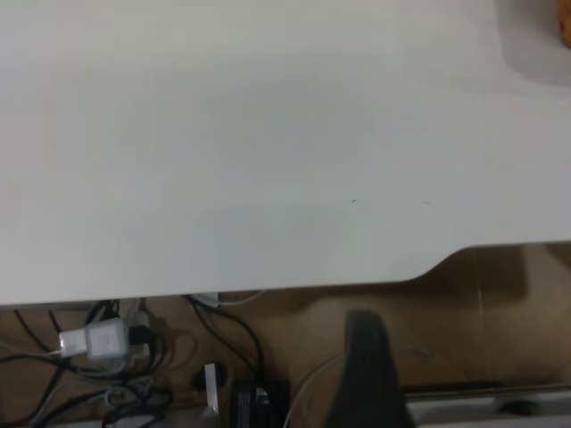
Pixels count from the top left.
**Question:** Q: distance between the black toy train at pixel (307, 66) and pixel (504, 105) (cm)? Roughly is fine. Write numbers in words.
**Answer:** can't see any black toy train

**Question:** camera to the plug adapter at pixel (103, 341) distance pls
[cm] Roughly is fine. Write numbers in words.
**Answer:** one hundred thirty-nine centimetres

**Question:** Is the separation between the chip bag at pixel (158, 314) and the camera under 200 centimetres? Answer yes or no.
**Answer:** not found

